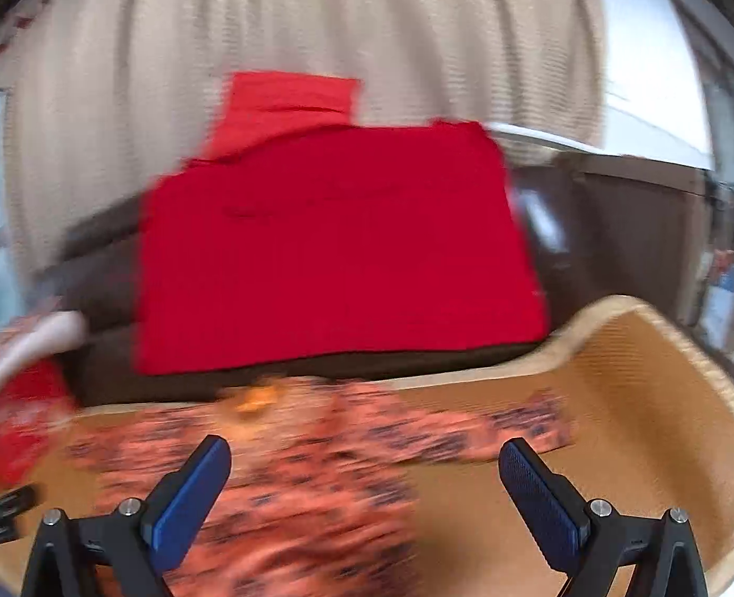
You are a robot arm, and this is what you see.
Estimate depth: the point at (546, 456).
~276 millimeters
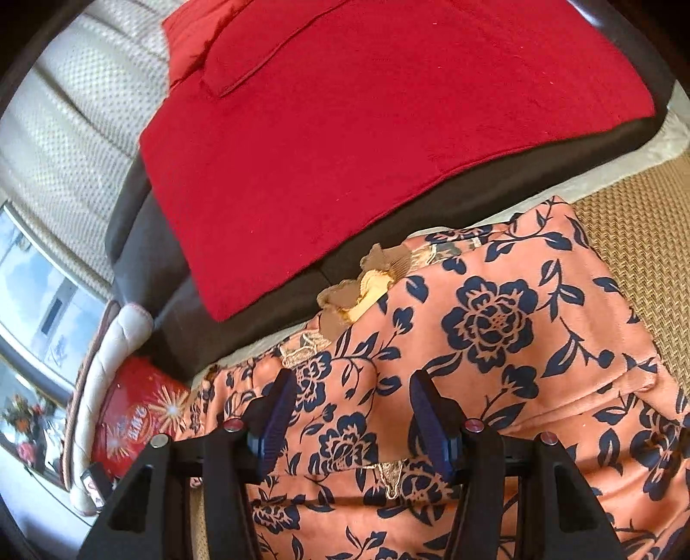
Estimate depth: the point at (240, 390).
~322 millimeters
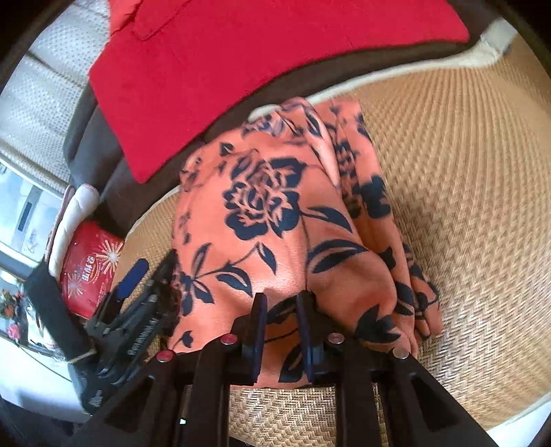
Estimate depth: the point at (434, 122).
~148 millimeters
